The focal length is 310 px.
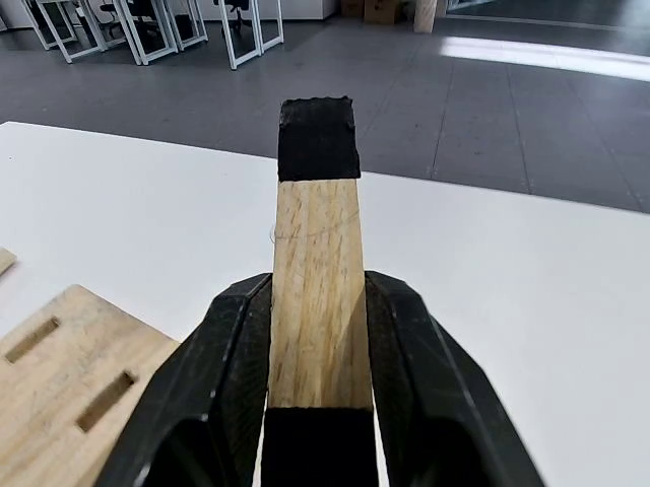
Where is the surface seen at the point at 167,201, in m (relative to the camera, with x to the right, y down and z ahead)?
(-0.192, -0.077, 0.383)

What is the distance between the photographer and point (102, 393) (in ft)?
0.64

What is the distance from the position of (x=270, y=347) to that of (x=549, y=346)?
232 millimetres

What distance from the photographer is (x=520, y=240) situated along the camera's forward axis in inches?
11.93

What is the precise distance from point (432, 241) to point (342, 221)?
23.0 centimetres

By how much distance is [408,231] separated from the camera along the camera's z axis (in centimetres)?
32.2

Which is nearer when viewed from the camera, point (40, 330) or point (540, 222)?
point (40, 330)

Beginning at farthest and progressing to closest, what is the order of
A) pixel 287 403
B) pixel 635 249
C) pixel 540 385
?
pixel 635 249 > pixel 540 385 > pixel 287 403

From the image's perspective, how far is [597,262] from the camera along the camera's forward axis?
27.9cm

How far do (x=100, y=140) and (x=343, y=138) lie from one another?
22.46 inches

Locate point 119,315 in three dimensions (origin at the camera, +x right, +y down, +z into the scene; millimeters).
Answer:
(-154, 39, 236)

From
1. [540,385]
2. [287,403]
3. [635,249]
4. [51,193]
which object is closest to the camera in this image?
[287,403]

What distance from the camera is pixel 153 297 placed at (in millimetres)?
279

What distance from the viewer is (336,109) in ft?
0.40

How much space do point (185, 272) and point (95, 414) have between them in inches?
5.49

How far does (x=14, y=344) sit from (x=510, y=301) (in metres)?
0.38

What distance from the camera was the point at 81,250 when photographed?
12.94 inches

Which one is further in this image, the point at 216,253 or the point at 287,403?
the point at 216,253

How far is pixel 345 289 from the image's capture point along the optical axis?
0.10 meters

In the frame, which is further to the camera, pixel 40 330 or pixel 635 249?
pixel 635 249

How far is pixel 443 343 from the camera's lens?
6.3 centimetres

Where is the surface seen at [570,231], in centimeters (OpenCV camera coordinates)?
(24.8, -3.1, 30.8)

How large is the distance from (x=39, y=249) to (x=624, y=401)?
0.53 meters
